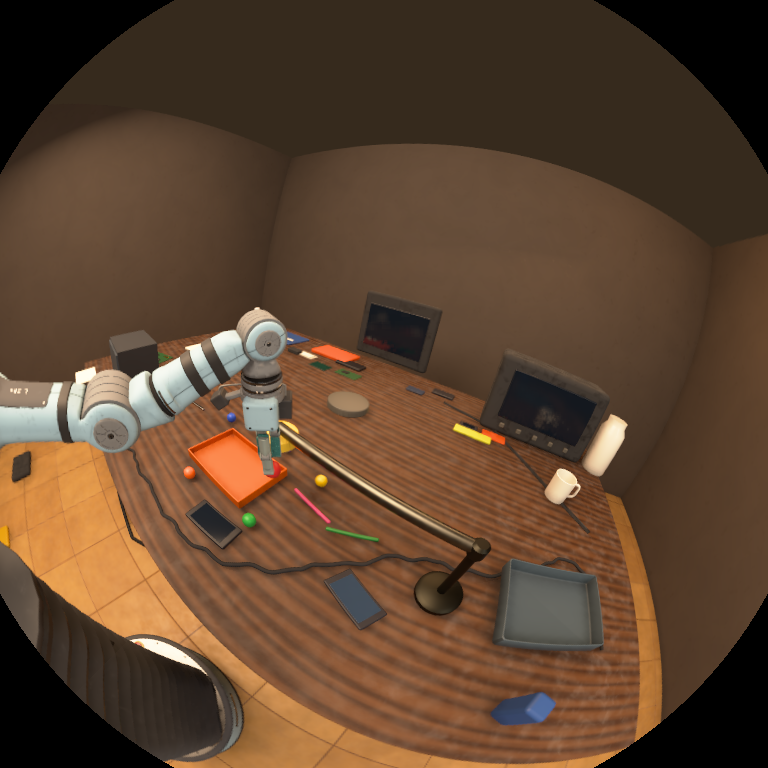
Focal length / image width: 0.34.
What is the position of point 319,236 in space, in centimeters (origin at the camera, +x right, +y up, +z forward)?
(-76.4, 174.6, 272.5)

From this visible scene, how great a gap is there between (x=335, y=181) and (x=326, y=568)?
3.440 metres

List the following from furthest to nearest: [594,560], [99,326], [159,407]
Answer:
1. [99,326]
2. [594,560]
3. [159,407]

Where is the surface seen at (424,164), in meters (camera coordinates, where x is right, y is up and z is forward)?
(0.407, 2.208, 1.987)

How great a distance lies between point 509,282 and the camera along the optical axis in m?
2.024

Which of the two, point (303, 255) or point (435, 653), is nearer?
point (435, 653)

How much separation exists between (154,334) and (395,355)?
2645mm

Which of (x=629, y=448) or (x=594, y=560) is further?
(x=629, y=448)

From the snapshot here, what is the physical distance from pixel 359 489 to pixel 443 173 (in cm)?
276.4

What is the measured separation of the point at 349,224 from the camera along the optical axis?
2525mm

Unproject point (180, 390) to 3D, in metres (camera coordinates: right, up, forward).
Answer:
(-0.250, -0.008, 0.257)

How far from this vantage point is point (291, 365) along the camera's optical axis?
4.617ft

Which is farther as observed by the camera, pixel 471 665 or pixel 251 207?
pixel 251 207

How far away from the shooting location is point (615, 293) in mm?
1582

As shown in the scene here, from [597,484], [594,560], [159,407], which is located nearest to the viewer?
[159,407]

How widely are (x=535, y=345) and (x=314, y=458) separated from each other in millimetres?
2217

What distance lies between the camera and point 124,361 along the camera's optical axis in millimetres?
633

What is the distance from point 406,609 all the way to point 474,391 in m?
2.233

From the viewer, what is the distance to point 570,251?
168.4 centimetres

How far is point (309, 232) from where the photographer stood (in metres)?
2.768

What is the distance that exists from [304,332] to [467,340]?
1.977m

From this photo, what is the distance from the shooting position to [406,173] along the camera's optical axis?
2093 millimetres

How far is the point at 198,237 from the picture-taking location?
2.117 metres
